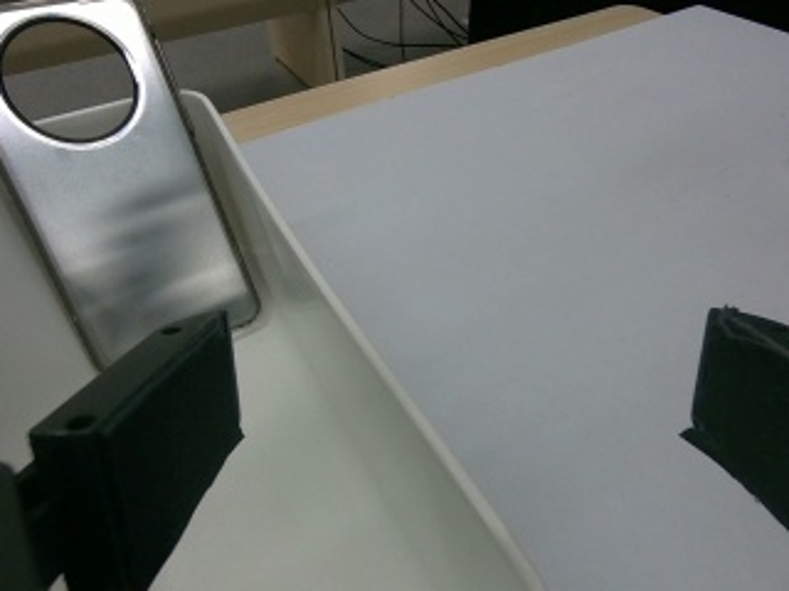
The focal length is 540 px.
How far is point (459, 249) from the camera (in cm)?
31.6
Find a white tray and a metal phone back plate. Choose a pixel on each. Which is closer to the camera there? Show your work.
White tray: pixel (341, 508), depth ≈ 20.8 cm
Metal phone back plate: pixel (114, 193), depth ≈ 24.0 cm
Depths: 20.8 < 24.0
Closer: white tray
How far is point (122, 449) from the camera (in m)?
0.062
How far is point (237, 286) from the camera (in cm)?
26.8
